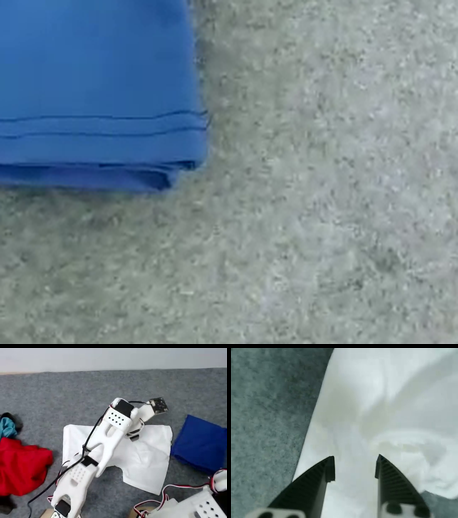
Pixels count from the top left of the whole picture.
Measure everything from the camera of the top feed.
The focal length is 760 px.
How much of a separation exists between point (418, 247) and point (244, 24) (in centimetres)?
13.1

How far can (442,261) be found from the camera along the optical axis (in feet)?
1.174

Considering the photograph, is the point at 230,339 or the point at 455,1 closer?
the point at 230,339

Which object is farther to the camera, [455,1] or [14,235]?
[455,1]

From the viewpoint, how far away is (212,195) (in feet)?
1.071

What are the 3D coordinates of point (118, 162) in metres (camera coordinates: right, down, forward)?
(-0.040, -0.003, 0.285)

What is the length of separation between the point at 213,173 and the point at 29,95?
8.3cm

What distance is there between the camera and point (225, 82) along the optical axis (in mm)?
340

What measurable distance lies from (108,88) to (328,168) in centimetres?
11.0

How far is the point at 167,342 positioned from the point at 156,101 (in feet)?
0.314

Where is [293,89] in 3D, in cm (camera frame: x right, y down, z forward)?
(2.9, -3.7, 35.0)

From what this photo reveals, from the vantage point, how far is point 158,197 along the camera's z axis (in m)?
0.319

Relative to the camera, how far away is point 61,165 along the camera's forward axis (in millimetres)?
286

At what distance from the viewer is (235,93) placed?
0.340 meters

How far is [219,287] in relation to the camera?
31.9 centimetres

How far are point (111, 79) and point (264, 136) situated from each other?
0.078 m

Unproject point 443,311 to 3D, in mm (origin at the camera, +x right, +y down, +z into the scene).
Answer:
(102, 66, 353)

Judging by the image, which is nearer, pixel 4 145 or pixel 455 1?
pixel 4 145

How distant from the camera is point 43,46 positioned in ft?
0.946

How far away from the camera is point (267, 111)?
0.344 meters

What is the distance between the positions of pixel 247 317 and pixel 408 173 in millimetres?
108
